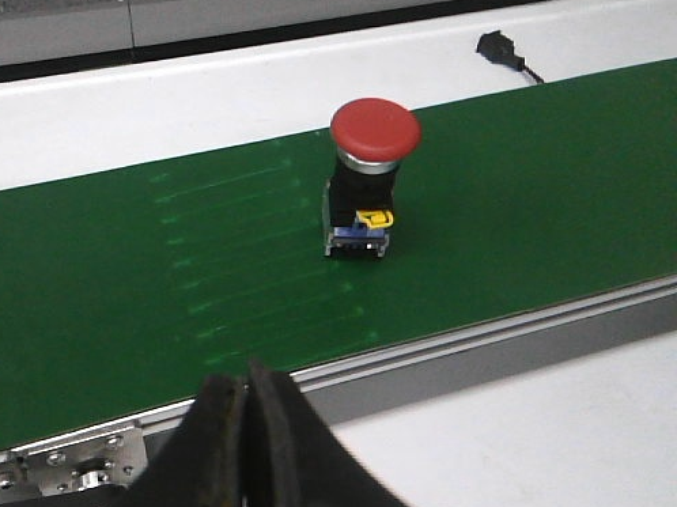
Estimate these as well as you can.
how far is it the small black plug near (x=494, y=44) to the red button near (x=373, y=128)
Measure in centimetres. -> 31.4 cm.
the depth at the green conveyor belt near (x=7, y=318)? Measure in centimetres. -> 31.3 cm.
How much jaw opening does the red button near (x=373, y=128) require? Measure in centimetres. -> 3.7 cm.
